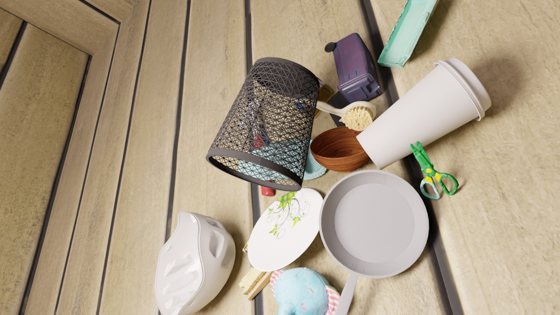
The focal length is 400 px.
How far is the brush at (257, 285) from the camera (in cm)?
98.0
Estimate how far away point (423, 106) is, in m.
0.685
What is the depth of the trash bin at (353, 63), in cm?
96.7
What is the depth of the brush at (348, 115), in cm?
96.1
